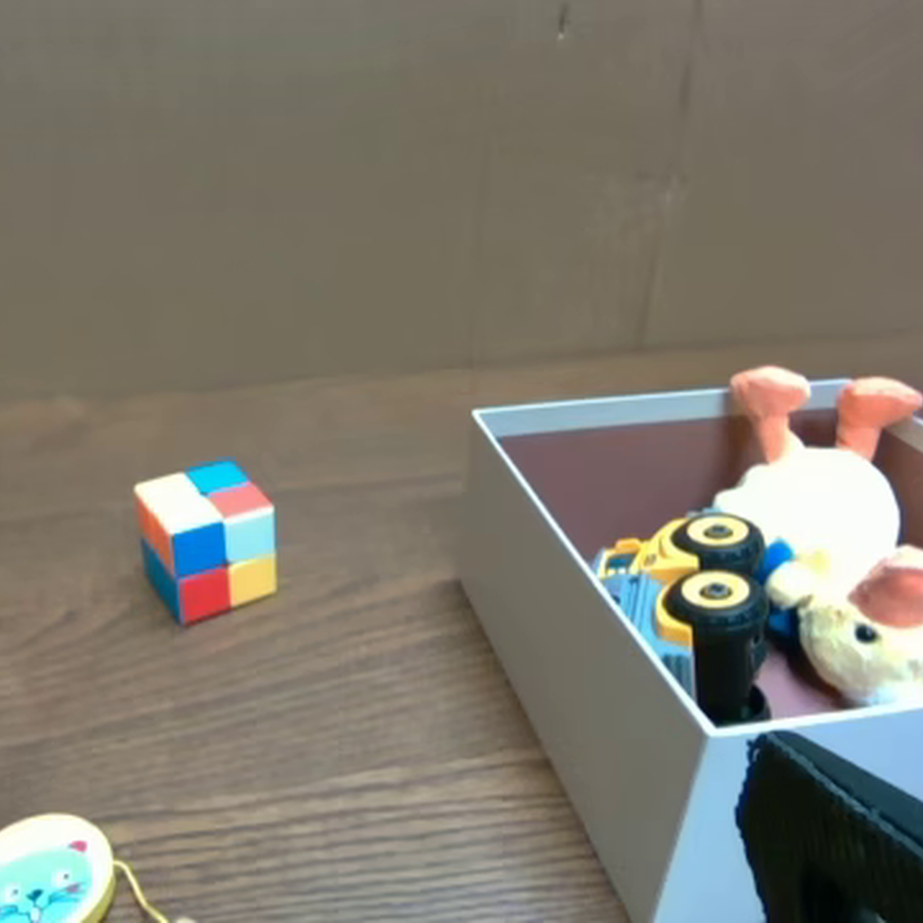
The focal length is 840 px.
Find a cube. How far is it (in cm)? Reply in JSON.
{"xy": [203, 508], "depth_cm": 37.3}
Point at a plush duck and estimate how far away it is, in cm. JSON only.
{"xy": [860, 585], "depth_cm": 32.3}
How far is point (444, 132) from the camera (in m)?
0.559
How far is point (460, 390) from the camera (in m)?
0.606
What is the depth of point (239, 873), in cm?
27.1
